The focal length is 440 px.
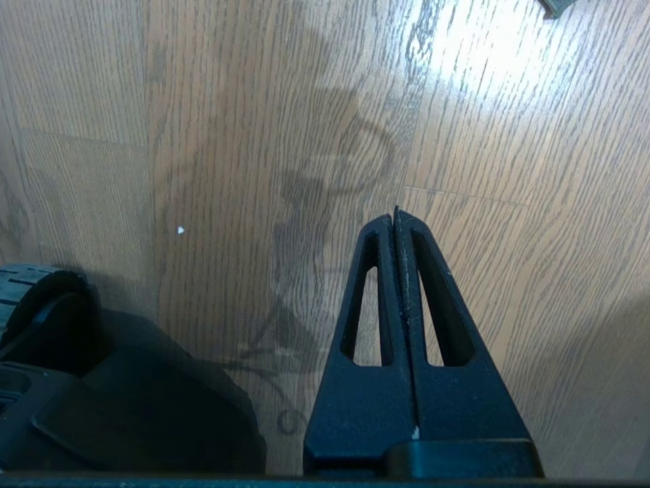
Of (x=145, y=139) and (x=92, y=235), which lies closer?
(x=145, y=139)

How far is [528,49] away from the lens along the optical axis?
0.36 m

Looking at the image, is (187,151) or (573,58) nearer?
(573,58)

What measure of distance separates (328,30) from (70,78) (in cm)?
24.5

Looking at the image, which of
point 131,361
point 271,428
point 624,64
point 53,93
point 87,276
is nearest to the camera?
point 624,64

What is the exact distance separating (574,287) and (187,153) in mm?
431

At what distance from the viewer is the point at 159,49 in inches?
15.72

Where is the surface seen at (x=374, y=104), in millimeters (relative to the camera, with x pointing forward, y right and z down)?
(398, 46, -130)

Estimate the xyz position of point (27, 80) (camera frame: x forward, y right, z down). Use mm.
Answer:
(425, -279, -153)

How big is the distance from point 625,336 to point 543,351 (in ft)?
0.31

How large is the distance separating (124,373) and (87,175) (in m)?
0.20

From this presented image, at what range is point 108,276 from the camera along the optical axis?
505 millimetres

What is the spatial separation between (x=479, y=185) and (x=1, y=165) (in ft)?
1.59

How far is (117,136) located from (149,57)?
85 millimetres

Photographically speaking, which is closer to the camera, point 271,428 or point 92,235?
point 92,235

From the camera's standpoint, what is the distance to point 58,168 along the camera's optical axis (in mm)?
458

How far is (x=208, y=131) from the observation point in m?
0.42

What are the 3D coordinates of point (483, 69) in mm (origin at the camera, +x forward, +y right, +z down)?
(376, 141, -156)

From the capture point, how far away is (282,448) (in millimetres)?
588

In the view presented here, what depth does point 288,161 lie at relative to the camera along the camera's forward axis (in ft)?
1.41

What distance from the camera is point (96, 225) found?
1.577ft

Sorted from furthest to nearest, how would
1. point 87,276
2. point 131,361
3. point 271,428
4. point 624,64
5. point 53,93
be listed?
point 271,428
point 87,276
point 131,361
point 53,93
point 624,64

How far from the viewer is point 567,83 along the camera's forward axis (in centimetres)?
37.3
